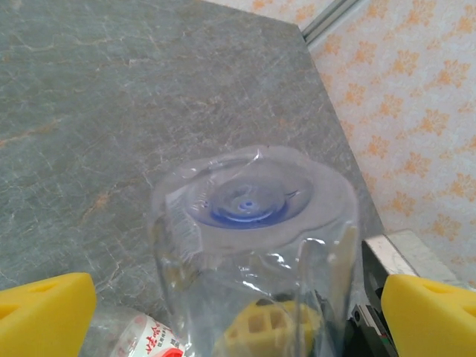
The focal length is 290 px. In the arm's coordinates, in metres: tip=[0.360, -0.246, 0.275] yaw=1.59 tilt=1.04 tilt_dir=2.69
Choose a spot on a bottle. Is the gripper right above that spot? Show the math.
Bottle: pixel (121, 331)
Spot straight below the gripper: (82, 304)
Error right in the image ≈ 0.026 m
Error up in the image ≈ -0.021 m
Image right, in the arm's axes = (cos(yaw), sin(yaw)) = (cos(1.59), sin(1.59)) = (-0.019, 1.000)
Image up, in the arm's axes = (-sin(yaw), cos(yaw)) = (-1.000, -0.019)
Move = error right × image right + error up × image up = 0.026 × (-0.019, 1.000) + (-0.021) × (-1.000, -0.019) = (0.021, 0.026) m
New position = tip + move = (0.360, -0.246) + (0.021, 0.026) = (0.381, -0.220) m
Distance to move = √(0.021² + 0.026²) = 0.033 m
Lined up (within 0.02 m)? 0.033 ≥ 0.02, so no
